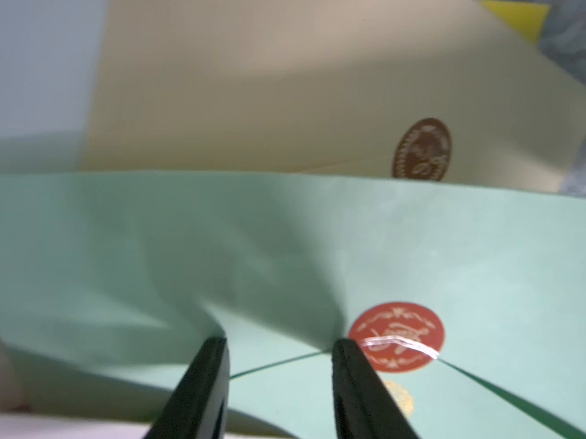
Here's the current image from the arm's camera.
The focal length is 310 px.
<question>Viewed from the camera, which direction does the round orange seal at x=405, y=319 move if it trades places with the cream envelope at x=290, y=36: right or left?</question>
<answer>left</answer>
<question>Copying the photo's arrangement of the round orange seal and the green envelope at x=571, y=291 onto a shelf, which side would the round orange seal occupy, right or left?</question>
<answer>left</answer>
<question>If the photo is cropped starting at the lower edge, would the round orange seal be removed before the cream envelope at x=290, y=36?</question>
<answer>yes</answer>
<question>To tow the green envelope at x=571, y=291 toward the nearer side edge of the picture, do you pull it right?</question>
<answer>yes</answer>
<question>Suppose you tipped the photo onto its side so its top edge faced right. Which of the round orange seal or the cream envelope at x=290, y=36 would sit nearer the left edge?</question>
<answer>the round orange seal</answer>
